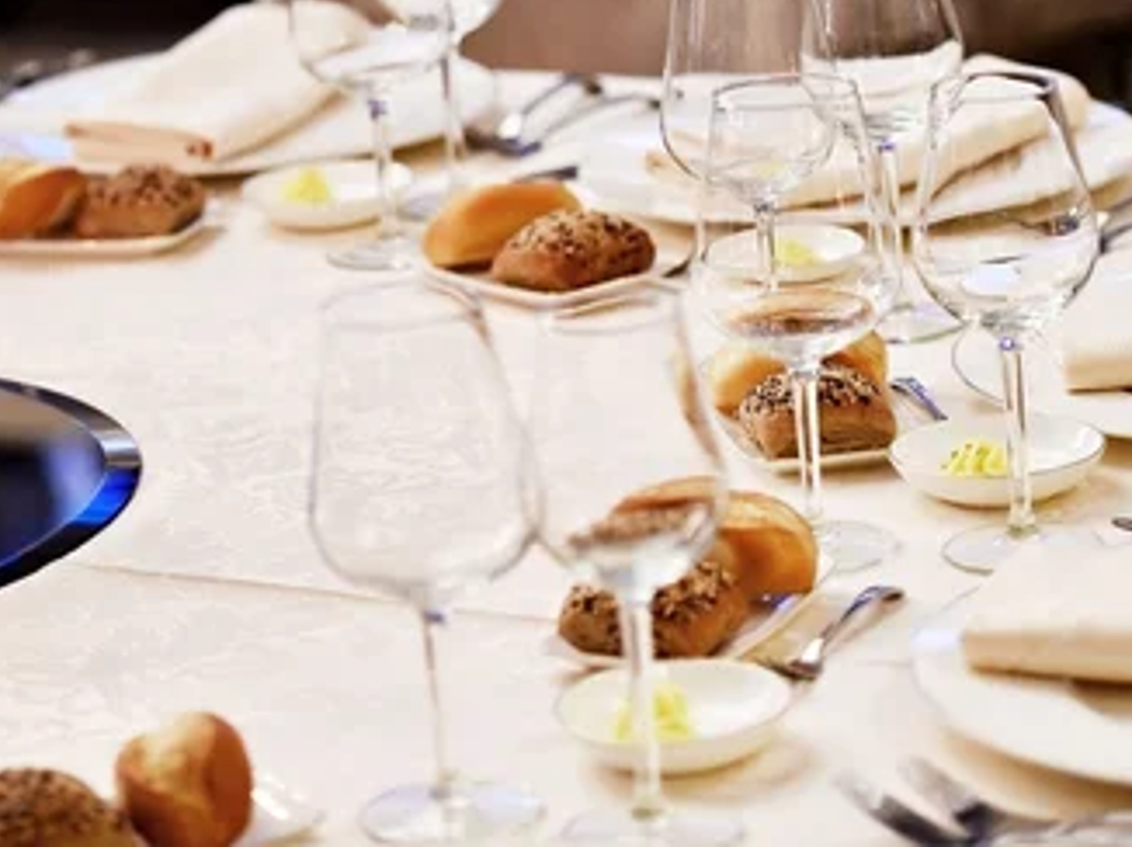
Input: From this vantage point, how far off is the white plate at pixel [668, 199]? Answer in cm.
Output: I'd say 276.6cm.
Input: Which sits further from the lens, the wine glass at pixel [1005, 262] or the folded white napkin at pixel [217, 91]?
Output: The folded white napkin is farther.
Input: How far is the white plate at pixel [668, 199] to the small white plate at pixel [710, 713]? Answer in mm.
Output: approx 714mm
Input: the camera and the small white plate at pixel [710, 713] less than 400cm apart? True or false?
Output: true
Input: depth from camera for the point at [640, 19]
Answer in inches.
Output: Around 143.9in.
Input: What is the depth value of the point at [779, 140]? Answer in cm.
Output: The depth is 238.3cm.
